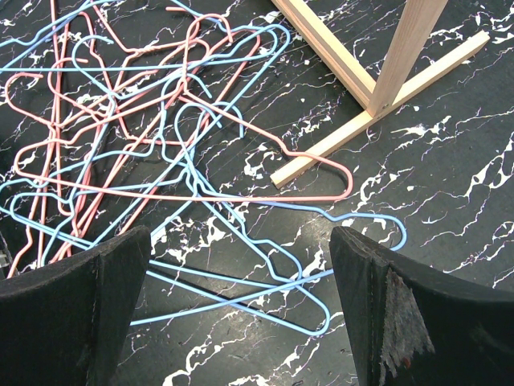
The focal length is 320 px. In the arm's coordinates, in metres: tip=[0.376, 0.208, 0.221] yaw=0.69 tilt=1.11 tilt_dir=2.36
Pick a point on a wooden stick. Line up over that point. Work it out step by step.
Wooden stick: pixel (322, 40)
Spot straight below the gripper: (279, 251)
Gap right in the image ~ 0.055 m
Gap up in the image ~ 0.222 m
Image right, in the arm's axes = (cos(yaw), sin(yaw)) = (cos(0.69), sin(0.69)) = (0.771, 0.637)
Image up, in the arm's axes = (-sin(yaw), cos(yaw)) = (-0.637, 0.771)
Move = gap right * image right + gap up * image up = 0.055 * (0.771, 0.637) + 0.222 * (-0.637, 0.771) = (-0.099, 0.206) m
Target = tip + move = (0.376, 0.208) + (-0.099, 0.206) = (0.277, 0.414) m
Length of the move = sqrt((-0.099)**2 + 0.206**2) = 0.229 m
Lined up before the move (within 0.02 m)? 0.229 >= 0.02, so no
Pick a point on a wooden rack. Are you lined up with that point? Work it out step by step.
Wooden rack: pixel (379, 96)
Spot straight below the gripper: (279, 251)
Gap right in the image ~ 0.102 m
Gap up in the image ~ 0.138 m
Image right, in the arm's axes = (cos(yaw), sin(yaw)) = (cos(0.69), sin(0.69)) = (0.771, 0.637)
Image up, in the arm's axes = (-sin(yaw), cos(yaw)) = (-0.637, 0.771)
Move = gap right * image right + gap up * image up = 0.102 * (0.771, 0.637) + 0.138 * (-0.637, 0.771) = (-0.009, 0.171) m
Target = tip + move = (0.376, 0.208) + (-0.009, 0.171) = (0.367, 0.379) m
Length of the move = sqrt((-0.009)**2 + 0.171**2) = 0.171 m
Lined up (within 0.02 m)? 0.171 >= 0.02, so no
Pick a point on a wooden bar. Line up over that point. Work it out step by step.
Wooden bar: pixel (420, 15)
Spot straight below the gripper: (279, 251)
Gap right in the image ~ 0.106 m
Gap up in the image ~ 0.134 m
Image right, in the arm's axes = (cos(yaw), sin(yaw)) = (cos(0.69), sin(0.69)) = (0.771, 0.637)
Image up, in the arm's axes = (-sin(yaw), cos(yaw)) = (-0.637, 0.771)
Move = gap right * image right + gap up * image up = 0.106 * (0.771, 0.637) + 0.134 * (-0.637, 0.771) = (-0.004, 0.171) m
Target = tip + move = (0.376, 0.208) + (-0.004, 0.171) = (0.372, 0.379) m
Length of the move = sqrt((-0.004)**2 + 0.171**2) = 0.171 m
Lined up before the move (within 0.02 m)? 0.171 >= 0.02, so no
